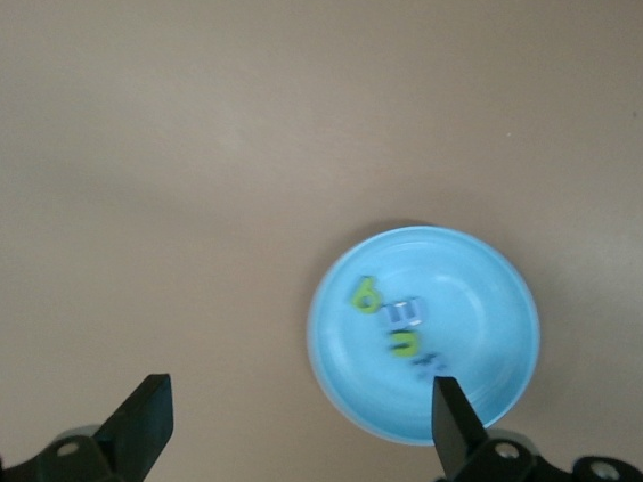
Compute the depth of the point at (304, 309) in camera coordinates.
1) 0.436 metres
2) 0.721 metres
1
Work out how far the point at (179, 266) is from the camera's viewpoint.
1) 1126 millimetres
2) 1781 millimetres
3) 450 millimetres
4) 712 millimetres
3
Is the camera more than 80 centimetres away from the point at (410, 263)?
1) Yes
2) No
2
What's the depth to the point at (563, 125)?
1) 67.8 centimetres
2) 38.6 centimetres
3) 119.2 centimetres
2
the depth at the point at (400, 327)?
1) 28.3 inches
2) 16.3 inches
2
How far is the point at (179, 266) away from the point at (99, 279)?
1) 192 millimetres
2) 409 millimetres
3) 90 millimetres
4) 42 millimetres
3
